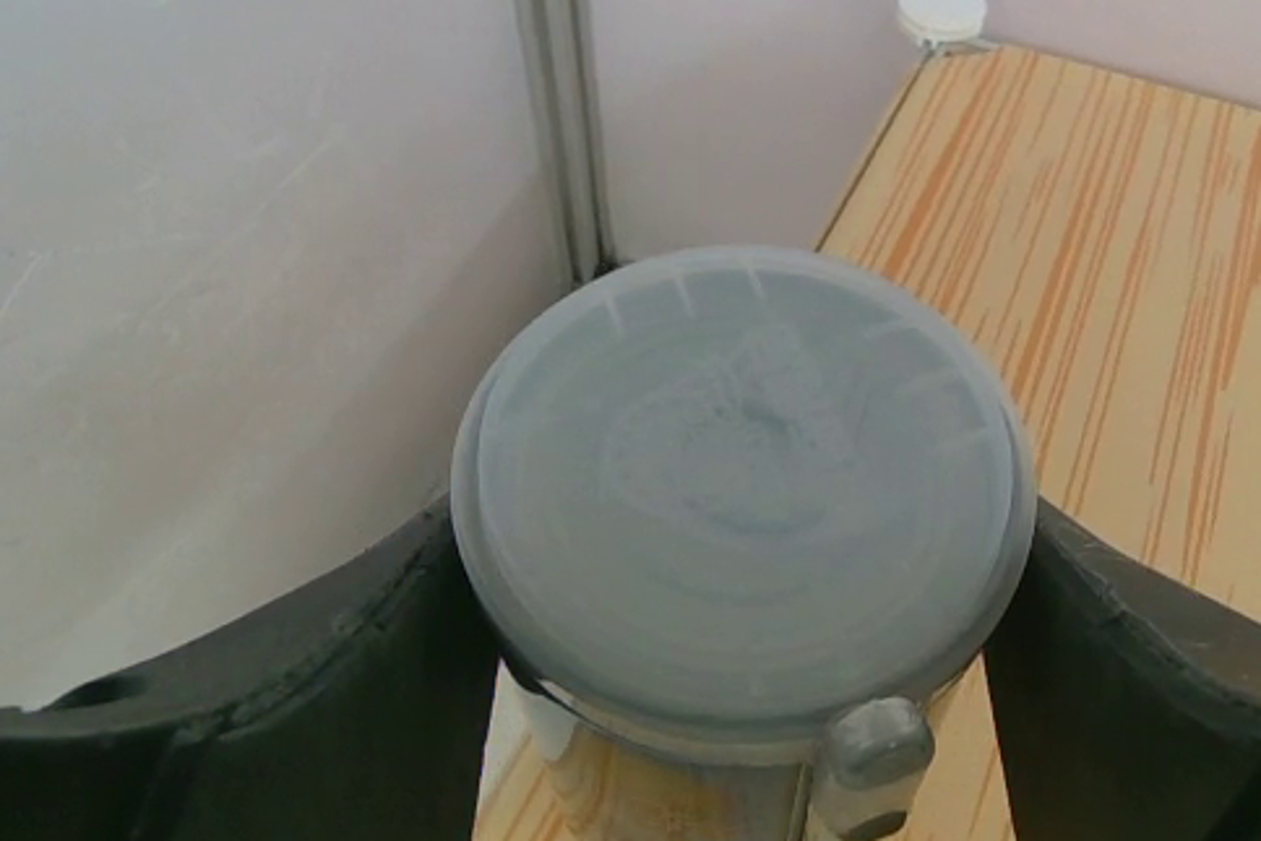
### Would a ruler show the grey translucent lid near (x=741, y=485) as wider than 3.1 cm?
yep

